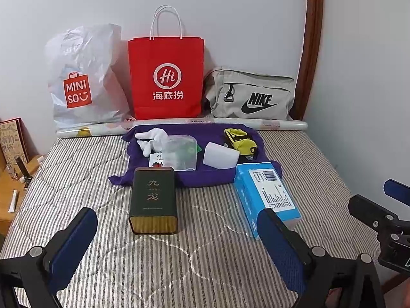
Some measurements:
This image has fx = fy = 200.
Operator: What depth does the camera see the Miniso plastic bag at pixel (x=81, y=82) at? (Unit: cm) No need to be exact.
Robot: 49 centimetres.
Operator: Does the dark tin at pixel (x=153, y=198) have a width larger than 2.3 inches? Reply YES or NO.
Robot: YES.
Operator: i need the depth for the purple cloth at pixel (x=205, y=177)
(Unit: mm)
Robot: 417 millimetres.
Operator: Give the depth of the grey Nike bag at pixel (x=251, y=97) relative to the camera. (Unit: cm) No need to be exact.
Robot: 60 centimetres.
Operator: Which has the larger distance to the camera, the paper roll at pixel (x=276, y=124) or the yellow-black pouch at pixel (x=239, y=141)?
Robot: The paper roll.
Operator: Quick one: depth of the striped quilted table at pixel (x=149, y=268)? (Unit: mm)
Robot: 284 millimetres.
